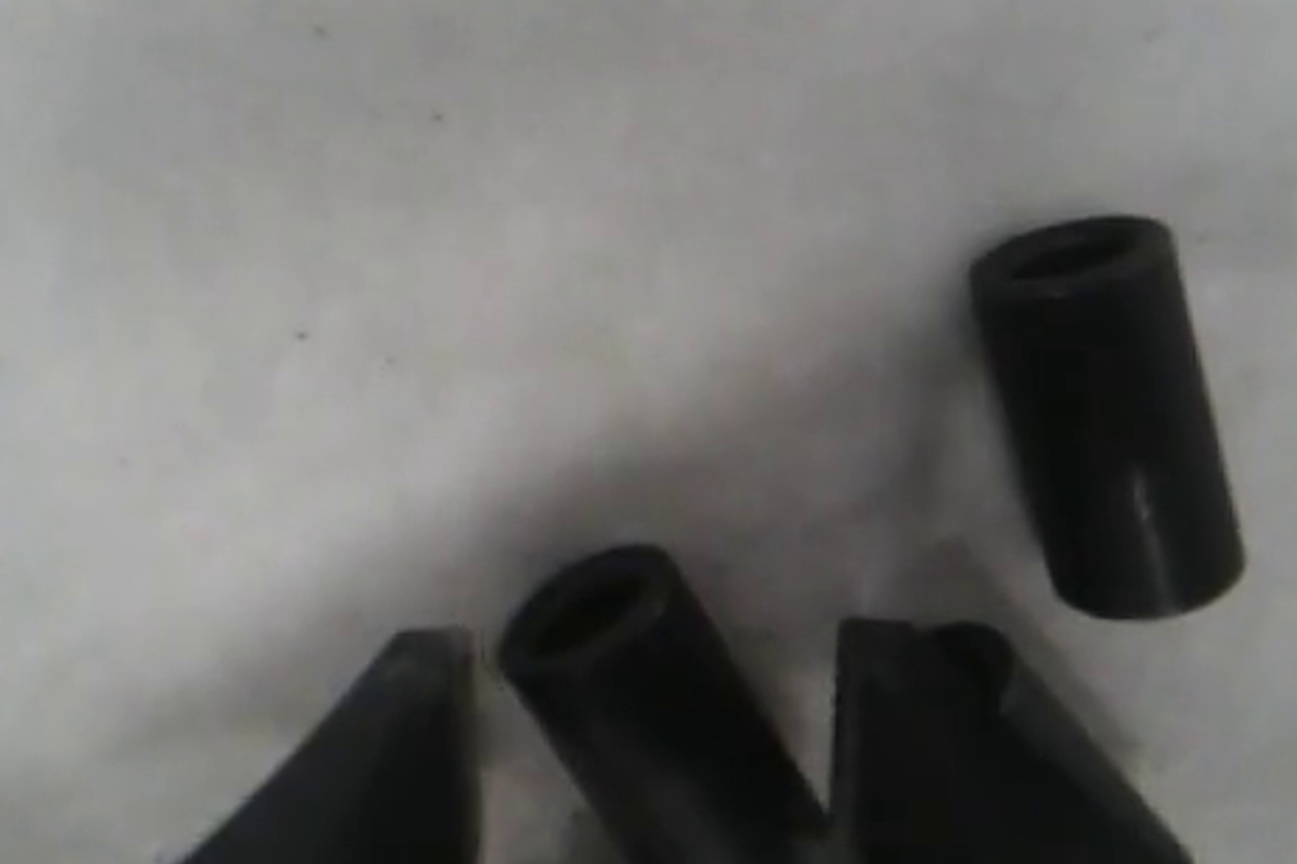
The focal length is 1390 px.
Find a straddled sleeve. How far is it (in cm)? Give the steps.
Pixel: (662, 744)
Edge pixels: (588, 806), (756, 697)
Span in pixels = sqrt((756 - 588)^2 + (806 - 697)^2) = 200 px
Real span: about 1.8 cm
Depth = focal length * real span / span in pixels = 1390 * 1.8 / 200 = 12.5 cm
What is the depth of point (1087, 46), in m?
0.134
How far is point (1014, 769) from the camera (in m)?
0.089
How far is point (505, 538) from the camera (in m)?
0.131
